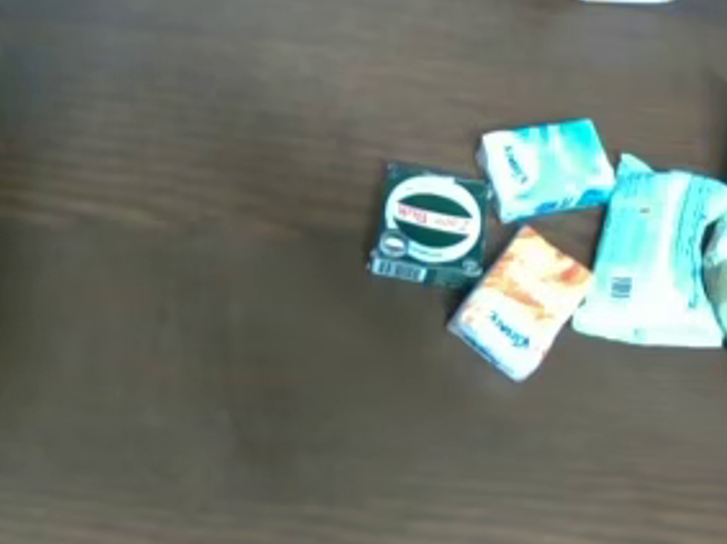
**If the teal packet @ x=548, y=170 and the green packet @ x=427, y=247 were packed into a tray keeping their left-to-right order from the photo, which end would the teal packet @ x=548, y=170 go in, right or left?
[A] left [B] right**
B

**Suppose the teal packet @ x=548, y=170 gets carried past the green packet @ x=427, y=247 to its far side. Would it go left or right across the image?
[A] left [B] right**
A

